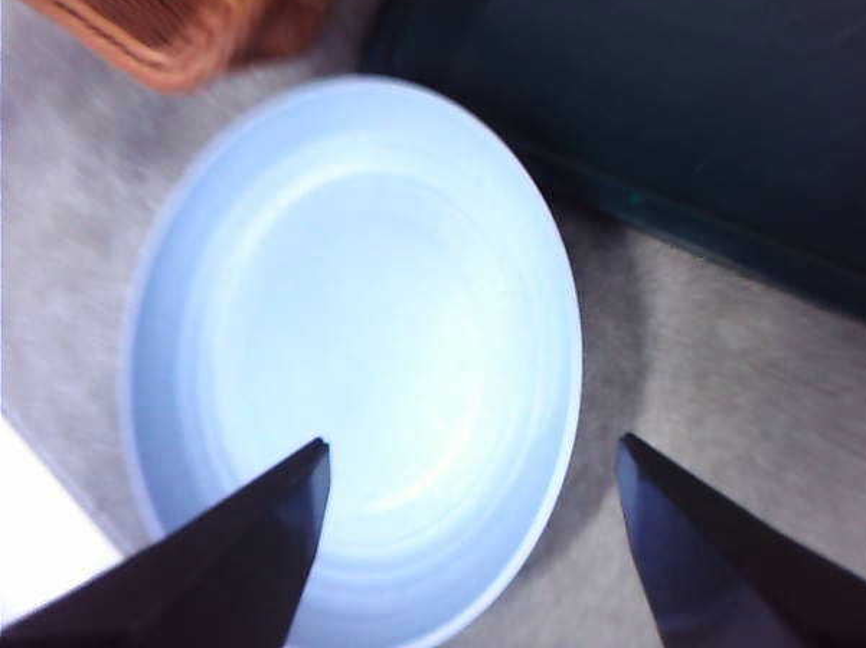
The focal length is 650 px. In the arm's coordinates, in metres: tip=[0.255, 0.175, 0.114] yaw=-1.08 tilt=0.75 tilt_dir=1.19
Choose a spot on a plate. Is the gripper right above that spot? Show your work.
Plate: at (352, 347)
Spot straight below the gripper: (618, 443)
Error right in the image ~ -0.101 m
Error up in the image ~ 0.032 m
Image right, in the arm's axes = (cos(yaw), sin(yaw)) = (cos(-1.08), sin(-1.08)) = (0.471, -0.882)
Image up, in the arm's axes = (-sin(yaw), cos(yaw)) = (0.882, 0.471)
Move = error right * image right + error up * image up = -0.101 * (0.471, -0.882) + 0.032 * (0.882, 0.471) = (-0.019, 0.104) m
Goal = tip + move = (0.255, 0.175) + (-0.019, 0.104) = (0.236, 0.279) m
Distance to move = sqrt((-0.019)**2 + 0.104**2) = 0.106 m
Lined up (within 0.02 m)? 0.106 >= 0.02, so no
